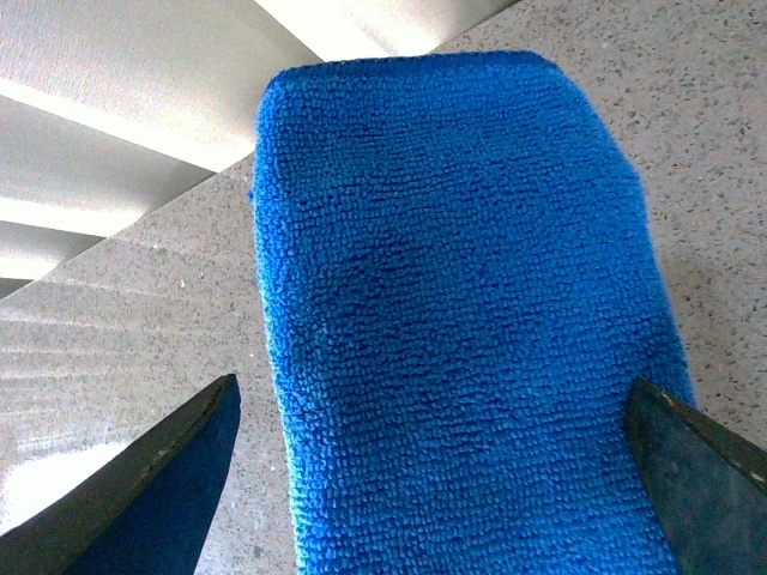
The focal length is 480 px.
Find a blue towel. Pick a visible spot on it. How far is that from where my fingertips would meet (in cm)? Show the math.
Where the fingertips would meet: pixel (425, 395), depth ~ 10.2 cm
Blue towel: pixel (464, 296), depth ~ 10.9 cm
Forward = object depth - fingertip depth = 10.9 - 10.2 = 0.7 cm
Right of the fingertips ~ 0.9 cm
Down from the fingertips ~ -2.1 cm
Total distance = sqrt(forward**2 + right**2 + down**2) = sqrt(0.7**2 + 0.9**2 + (-2.1)**2) = 2.4 cm
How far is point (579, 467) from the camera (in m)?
0.099
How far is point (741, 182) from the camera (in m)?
0.206
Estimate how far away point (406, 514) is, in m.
0.096
